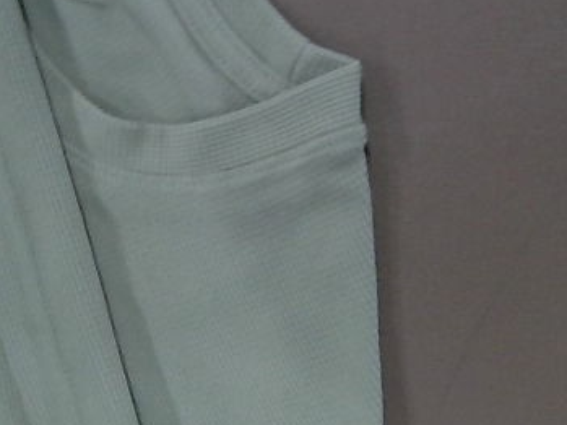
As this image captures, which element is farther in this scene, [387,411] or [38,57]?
[38,57]

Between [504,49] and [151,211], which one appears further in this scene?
[151,211]

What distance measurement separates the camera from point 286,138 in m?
0.242

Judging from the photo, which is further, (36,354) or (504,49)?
(36,354)

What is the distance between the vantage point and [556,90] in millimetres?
228

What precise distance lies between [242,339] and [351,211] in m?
0.057

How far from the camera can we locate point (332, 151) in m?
0.240

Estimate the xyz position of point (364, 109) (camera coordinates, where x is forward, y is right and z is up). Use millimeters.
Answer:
(241, 26, 33)

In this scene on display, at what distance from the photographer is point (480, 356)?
9.39 inches

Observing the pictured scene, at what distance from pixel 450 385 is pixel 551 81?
0.098 m

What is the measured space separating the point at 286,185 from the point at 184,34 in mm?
62

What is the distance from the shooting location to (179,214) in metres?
0.255

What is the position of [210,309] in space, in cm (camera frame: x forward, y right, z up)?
(25.5, -2.5, -3.3)

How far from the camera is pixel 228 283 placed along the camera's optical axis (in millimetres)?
253

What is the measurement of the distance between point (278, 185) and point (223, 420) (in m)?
0.084

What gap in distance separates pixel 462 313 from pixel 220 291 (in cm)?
7.9

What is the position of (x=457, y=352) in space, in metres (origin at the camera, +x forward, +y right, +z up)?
(0.240, 0.054, -0.044)

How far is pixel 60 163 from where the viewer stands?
26.2cm

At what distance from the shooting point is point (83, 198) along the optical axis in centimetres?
26.3

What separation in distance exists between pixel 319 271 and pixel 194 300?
0.148ft

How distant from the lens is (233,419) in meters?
0.256
